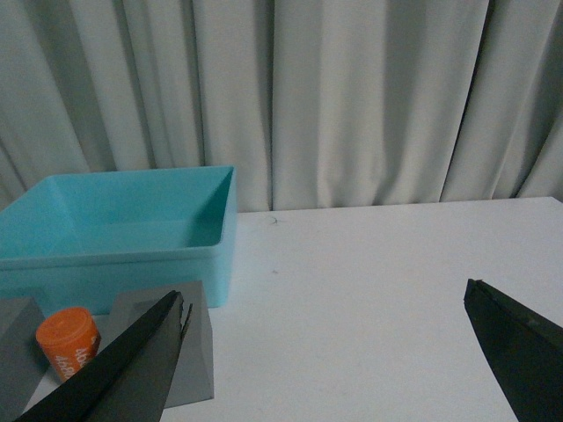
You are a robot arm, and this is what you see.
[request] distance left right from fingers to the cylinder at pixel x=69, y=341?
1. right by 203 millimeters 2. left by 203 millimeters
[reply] 2
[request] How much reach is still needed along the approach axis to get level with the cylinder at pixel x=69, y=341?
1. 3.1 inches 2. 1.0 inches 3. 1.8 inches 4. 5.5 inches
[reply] 4
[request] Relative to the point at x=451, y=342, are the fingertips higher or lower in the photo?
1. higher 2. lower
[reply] 1
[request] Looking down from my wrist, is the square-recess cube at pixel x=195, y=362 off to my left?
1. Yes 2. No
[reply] 1
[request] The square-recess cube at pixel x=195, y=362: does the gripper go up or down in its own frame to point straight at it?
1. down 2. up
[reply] 1
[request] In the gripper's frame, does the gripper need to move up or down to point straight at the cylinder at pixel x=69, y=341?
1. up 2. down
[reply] 2
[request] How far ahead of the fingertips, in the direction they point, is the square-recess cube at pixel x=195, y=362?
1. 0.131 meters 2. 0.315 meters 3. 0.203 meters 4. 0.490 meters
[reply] 1
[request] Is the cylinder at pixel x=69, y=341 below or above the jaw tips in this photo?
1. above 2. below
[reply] 2
